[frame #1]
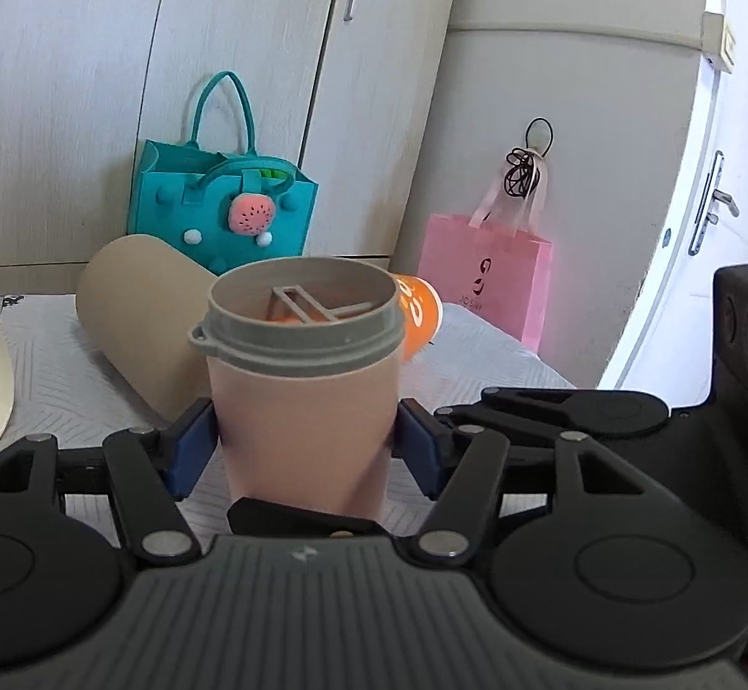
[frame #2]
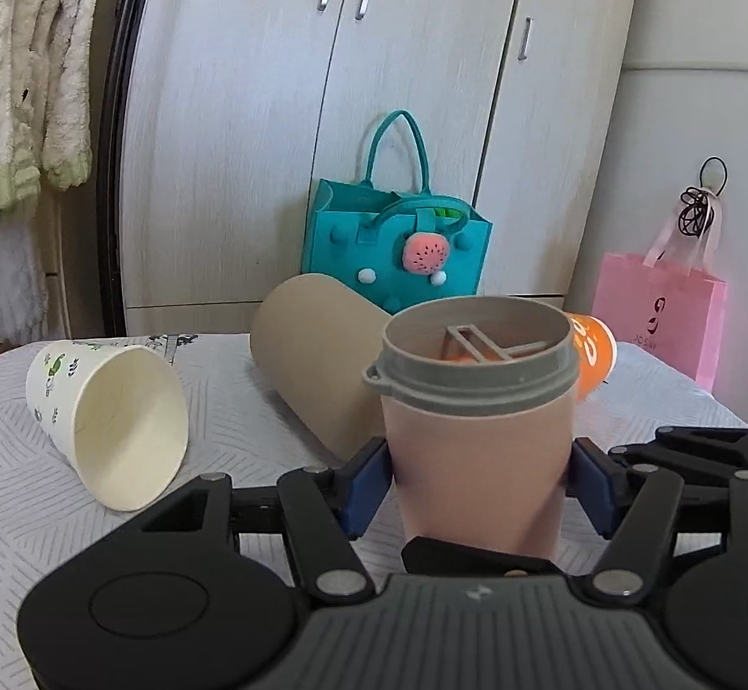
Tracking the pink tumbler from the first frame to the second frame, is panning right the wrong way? No
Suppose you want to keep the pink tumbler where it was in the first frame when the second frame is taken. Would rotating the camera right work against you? No
